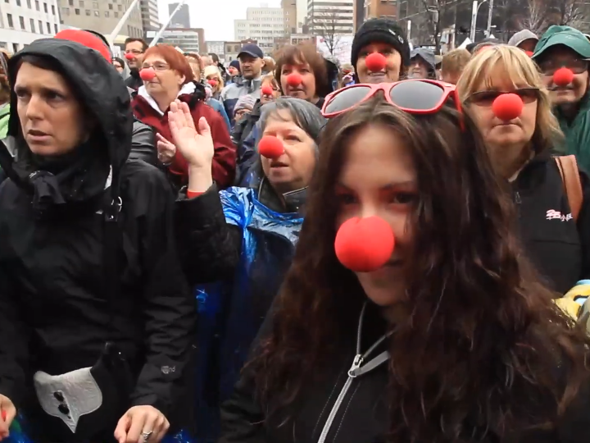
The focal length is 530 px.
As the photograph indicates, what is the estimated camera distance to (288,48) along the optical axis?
150 inches

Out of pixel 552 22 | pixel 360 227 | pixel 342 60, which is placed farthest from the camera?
pixel 552 22

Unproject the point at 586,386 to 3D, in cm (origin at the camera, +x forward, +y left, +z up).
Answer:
(103, -58, -33)

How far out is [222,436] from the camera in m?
1.41

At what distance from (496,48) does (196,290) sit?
5.41ft

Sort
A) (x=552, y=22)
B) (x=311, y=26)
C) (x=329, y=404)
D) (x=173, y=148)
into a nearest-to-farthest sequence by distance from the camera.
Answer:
(x=329, y=404)
(x=173, y=148)
(x=552, y=22)
(x=311, y=26)

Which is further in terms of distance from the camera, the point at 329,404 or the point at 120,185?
the point at 120,185

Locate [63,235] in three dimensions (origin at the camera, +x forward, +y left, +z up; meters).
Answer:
(1.78, 0.77, -0.05)

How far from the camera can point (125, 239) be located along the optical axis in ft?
5.90

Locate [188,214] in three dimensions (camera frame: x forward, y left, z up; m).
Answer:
(1.88, 0.38, 0.02)

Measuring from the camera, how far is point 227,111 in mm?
7284

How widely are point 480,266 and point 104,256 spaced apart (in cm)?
123

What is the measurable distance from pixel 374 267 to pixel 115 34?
86.5ft

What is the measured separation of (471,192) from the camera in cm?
113

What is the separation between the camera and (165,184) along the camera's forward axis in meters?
1.93

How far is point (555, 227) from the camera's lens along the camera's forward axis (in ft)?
6.38

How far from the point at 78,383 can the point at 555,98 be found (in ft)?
9.58

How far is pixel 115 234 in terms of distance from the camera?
179 cm

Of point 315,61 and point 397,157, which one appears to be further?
point 315,61

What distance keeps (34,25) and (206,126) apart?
52737mm

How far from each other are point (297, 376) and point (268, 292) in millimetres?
864

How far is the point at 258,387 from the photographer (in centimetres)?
135

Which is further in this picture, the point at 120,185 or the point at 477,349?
the point at 120,185
